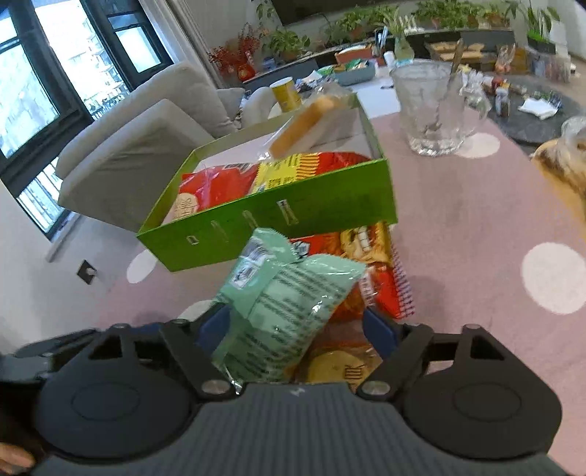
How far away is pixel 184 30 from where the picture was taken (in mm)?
1652

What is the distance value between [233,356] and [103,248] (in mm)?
1249

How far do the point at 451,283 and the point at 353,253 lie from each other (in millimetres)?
78

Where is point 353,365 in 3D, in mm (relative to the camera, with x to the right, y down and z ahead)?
(34, 72, 147)

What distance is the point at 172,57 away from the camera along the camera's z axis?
168.3cm

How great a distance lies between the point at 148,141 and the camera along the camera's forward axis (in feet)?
1.625

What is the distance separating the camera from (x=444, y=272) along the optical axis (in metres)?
0.183

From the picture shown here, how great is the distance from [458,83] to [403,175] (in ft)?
0.402

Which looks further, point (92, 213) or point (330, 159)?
point (92, 213)

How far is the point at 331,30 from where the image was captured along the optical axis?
5.841 feet

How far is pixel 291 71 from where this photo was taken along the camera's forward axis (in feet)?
6.456

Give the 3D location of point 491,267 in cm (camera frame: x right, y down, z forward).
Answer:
(14.7, 1.9, 16.6)

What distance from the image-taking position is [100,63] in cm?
113.3

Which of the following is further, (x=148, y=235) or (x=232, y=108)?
(x=232, y=108)

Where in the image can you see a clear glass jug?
[430,109]

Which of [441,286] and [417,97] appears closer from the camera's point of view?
[441,286]

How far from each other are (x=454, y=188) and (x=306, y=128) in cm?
17.7

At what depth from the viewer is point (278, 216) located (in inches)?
9.40
